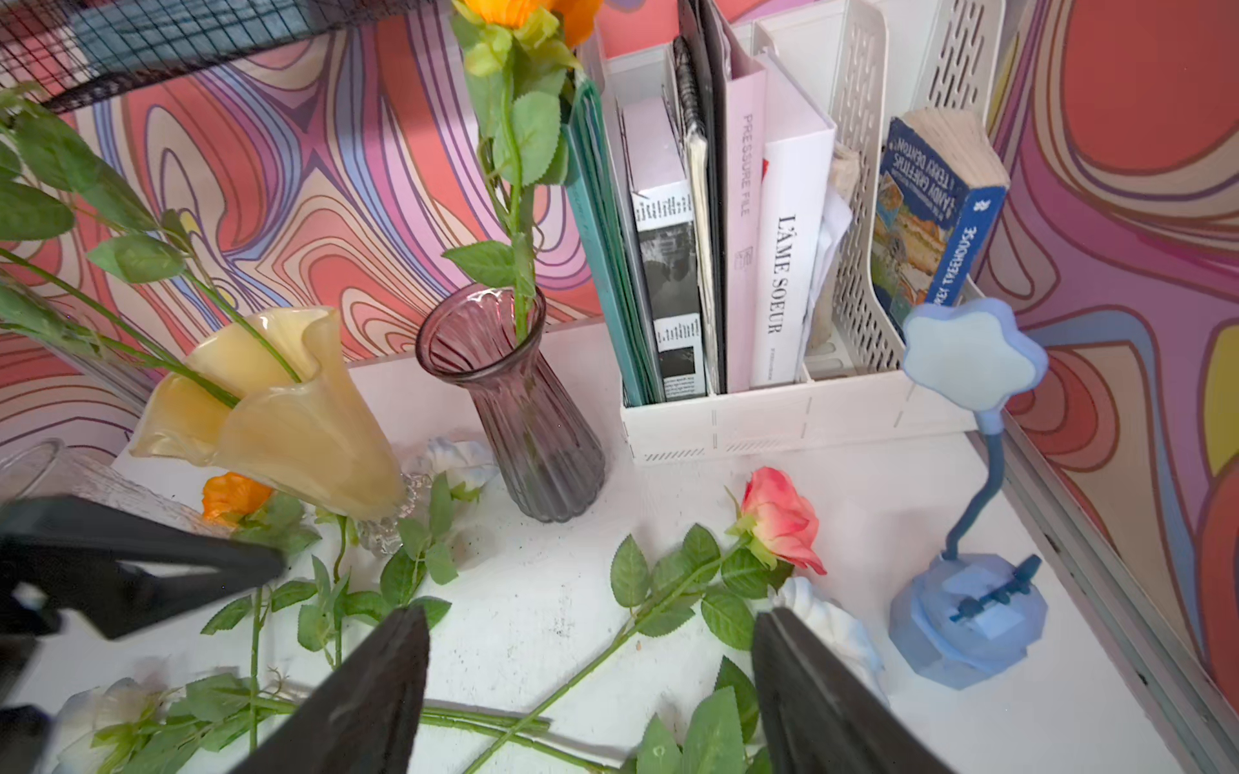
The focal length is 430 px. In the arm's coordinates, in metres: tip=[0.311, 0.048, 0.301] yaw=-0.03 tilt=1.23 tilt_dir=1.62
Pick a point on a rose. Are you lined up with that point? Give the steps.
Rose: pixel (776, 517)
Spot straight below the gripper: (681, 766)
Offset right in the image ≈ 0.095 m
Offset up in the image ≈ 0.140 m
Image right, in the arm's axes = (cos(yaw), sin(yaw)) = (cos(-0.03), sin(-0.03)) = (1.000, -0.030)
Image up, in the arm's axes = (-sin(yaw), cos(yaw)) = (0.030, 1.000)
Move = offset right · image right + offset up · image up = 0.095 · (1.000, -0.030) + 0.140 · (0.030, 1.000) = (0.099, 0.137) m
Goal = tip + move = (0.311, 0.048) + (0.099, 0.137) = (0.410, 0.185) m
Distance to move = √(0.099² + 0.137²) = 0.169 m
Lined up (within 0.02 m)? 0.169 ≥ 0.02, so no
